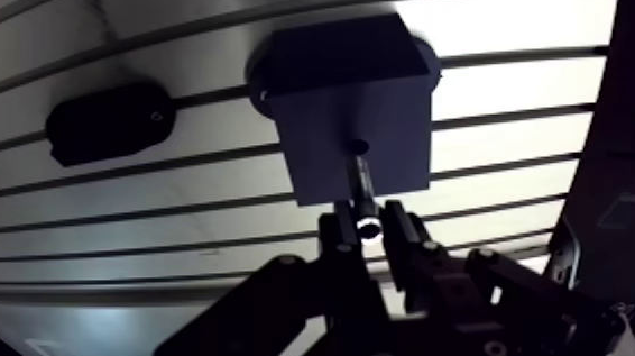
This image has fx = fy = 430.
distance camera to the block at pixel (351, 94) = 19.1 cm
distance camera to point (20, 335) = 51.5 cm
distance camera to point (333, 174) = 22.3 cm
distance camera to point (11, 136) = 27.8 cm
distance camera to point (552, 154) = 31.4 cm
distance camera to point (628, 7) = 114.8 cm
